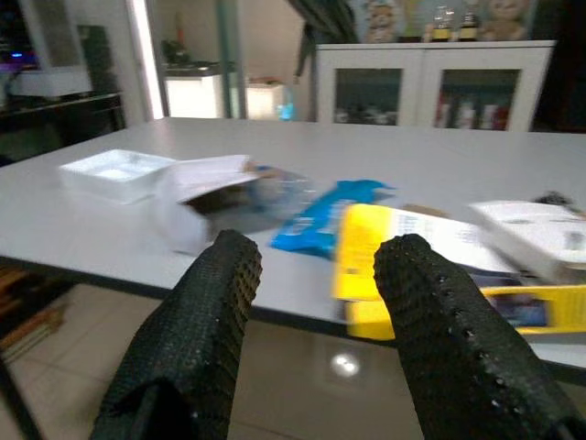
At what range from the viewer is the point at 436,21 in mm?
1298

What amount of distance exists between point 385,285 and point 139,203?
1.374 feet

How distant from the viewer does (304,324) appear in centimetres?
27.5

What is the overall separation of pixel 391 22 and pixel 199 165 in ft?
3.87

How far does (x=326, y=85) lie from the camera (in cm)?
125.6

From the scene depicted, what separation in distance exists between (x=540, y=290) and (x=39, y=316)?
4.272 feet

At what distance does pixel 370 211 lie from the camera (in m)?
0.32

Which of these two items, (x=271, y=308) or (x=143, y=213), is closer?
(x=271, y=308)

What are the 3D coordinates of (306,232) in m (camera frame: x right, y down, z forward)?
(0.014, 0.014, 0.359)

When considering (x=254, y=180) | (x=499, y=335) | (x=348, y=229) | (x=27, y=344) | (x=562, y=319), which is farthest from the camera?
(x=27, y=344)

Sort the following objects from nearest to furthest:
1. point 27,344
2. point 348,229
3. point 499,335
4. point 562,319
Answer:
point 499,335 → point 562,319 → point 348,229 → point 27,344

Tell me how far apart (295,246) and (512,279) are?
176 mm

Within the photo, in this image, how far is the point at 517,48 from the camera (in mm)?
1038

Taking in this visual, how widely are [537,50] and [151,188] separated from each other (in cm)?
109.7

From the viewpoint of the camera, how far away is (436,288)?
7.3 centimetres

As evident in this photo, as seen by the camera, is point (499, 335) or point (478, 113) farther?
point (478, 113)

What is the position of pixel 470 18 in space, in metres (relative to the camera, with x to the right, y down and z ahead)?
(0.612, -0.682, 1.268)

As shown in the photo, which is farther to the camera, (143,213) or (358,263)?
(143,213)

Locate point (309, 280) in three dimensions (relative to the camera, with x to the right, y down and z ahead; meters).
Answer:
(0.014, 0.051, 0.310)

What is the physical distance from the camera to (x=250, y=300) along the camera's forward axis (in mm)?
94

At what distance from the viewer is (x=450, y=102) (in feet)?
3.82

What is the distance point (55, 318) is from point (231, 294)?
1362 mm

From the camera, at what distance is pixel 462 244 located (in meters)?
0.31
